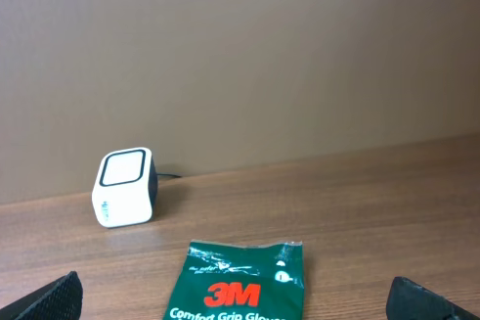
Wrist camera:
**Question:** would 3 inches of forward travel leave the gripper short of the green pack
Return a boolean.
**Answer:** true

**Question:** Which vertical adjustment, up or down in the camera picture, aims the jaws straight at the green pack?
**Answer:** Needs to go down.

